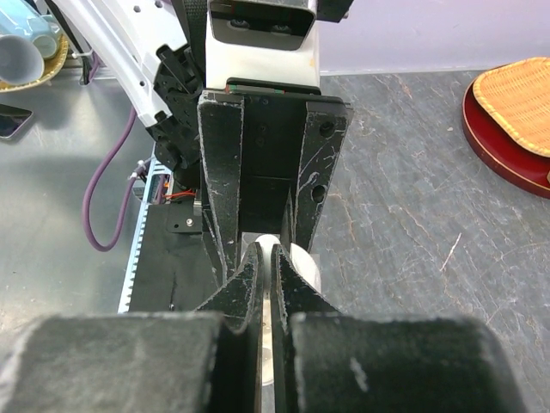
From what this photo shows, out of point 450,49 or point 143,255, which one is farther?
point 450,49

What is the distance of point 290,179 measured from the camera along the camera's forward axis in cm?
19.4

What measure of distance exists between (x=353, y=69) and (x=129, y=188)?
47.4cm

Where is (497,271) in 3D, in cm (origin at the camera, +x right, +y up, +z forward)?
(29.4, -8.4, 43.8)

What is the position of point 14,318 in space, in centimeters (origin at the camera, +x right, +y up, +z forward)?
(-33.2, -14.3, 42.6)

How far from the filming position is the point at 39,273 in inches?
18.03

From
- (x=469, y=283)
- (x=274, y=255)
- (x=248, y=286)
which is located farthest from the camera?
(x=469, y=283)

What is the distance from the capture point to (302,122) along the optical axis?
0.171m

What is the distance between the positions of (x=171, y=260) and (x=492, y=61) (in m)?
0.758

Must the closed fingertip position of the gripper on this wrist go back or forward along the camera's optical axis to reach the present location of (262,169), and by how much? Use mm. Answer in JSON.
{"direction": "forward", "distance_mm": 42}

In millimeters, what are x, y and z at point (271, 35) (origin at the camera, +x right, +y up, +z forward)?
(-1, 77, 150)

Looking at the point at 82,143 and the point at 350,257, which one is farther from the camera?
the point at 82,143

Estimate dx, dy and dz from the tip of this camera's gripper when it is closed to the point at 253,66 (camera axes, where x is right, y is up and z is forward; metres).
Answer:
(-0.008, 0.091, 0.018)

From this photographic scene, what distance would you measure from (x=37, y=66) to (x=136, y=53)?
0.470m

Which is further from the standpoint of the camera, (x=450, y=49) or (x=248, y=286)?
(x=450, y=49)

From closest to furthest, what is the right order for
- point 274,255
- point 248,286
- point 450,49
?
point 248,286 → point 274,255 → point 450,49

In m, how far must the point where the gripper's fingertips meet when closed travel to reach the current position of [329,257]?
0.321

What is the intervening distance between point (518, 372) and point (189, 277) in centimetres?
40.5

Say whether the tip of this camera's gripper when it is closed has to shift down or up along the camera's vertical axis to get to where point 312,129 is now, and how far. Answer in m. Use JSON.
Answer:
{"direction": "up", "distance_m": 0.058}

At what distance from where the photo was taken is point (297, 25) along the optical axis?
0.138 metres

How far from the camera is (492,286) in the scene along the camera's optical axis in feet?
1.402

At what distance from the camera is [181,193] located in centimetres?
50.3

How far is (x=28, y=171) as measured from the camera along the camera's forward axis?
552mm

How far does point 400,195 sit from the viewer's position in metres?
0.504

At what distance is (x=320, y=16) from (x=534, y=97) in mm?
621

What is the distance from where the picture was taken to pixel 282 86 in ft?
0.557

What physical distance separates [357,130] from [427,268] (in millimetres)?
257
